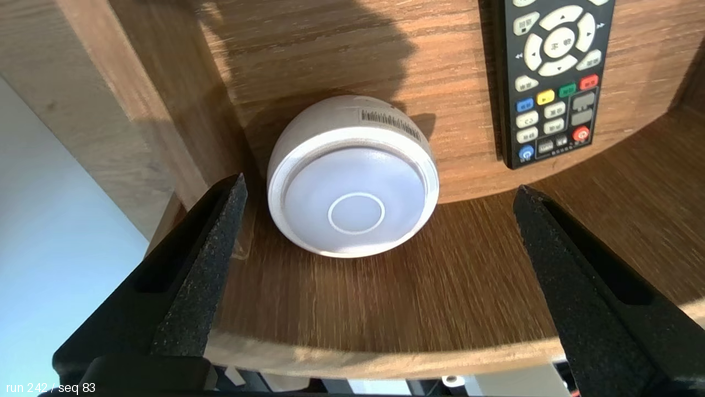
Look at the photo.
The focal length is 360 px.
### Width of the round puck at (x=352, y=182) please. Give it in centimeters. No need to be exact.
8 cm

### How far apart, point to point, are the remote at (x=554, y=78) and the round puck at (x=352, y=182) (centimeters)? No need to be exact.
11 cm

